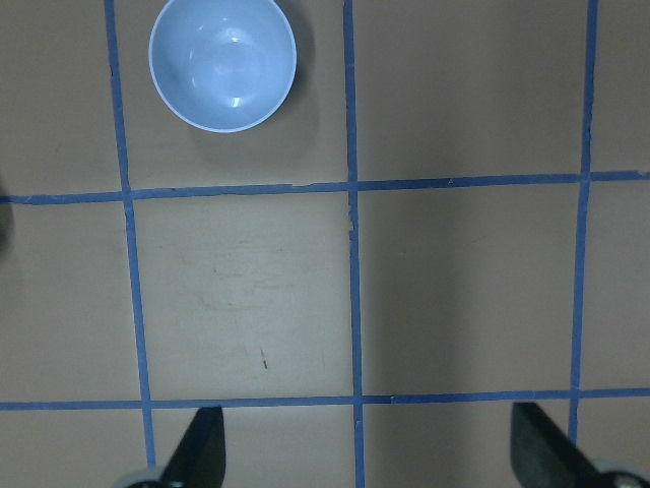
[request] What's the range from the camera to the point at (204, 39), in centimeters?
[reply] Close to 46.4 centimeters.
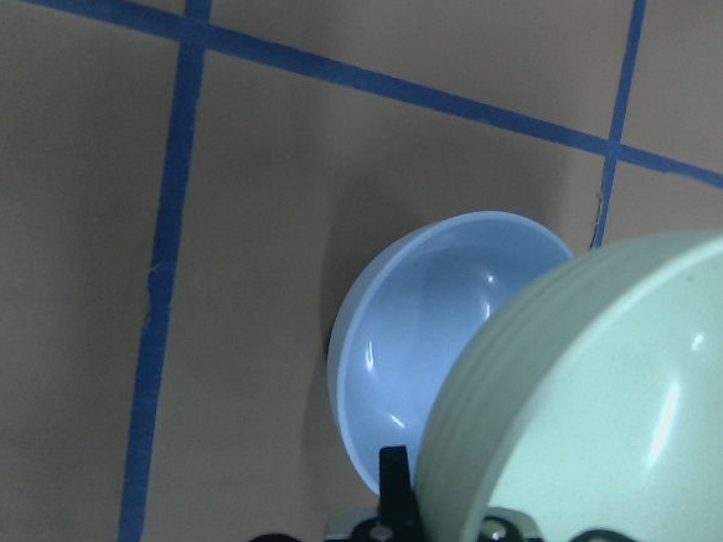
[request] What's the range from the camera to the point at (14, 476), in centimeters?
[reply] Close to 22.5 centimeters.
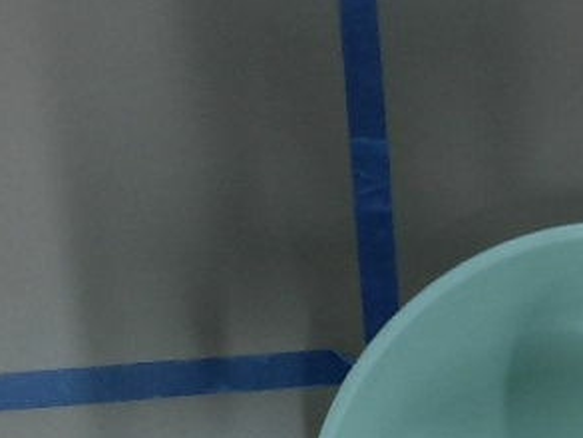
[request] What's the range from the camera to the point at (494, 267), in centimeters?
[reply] Close to 18.9 centimeters.
